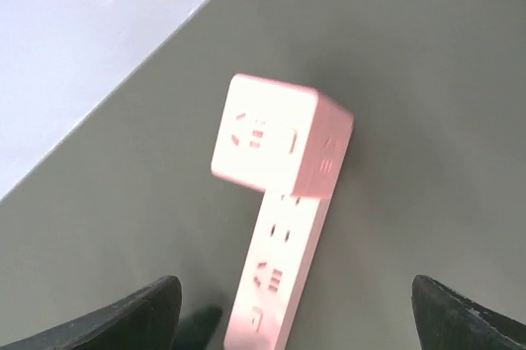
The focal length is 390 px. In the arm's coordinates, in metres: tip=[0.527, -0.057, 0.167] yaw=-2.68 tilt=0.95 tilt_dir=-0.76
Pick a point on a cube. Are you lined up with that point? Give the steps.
Cube: pixel (284, 133)
Where the gripper would land if it went straight down: (386, 257)
Gap right in the image ≈ -0.035 m
Gap up in the image ≈ 0.072 m
Image right, in the arm's axes = (cos(yaw), sin(yaw)) = (cos(-2.68), sin(-2.68)) = (-0.895, -0.445)
Image up, in the arm's axes = (-sin(yaw), cos(yaw)) = (0.445, -0.895)
Move = gap right × image right + gap up × image up = -0.035 × (-0.895, -0.445) + 0.072 × (0.445, -0.895) = (0.063, -0.049) m
Target = tip + move = (0.527, -0.057) + (0.063, -0.049) = (0.590, -0.106) m
Length of the move = √(0.063² + (-0.049)²) = 0.080 m
Lined up (within 0.02 m)? 0.080 ≥ 0.02, so no
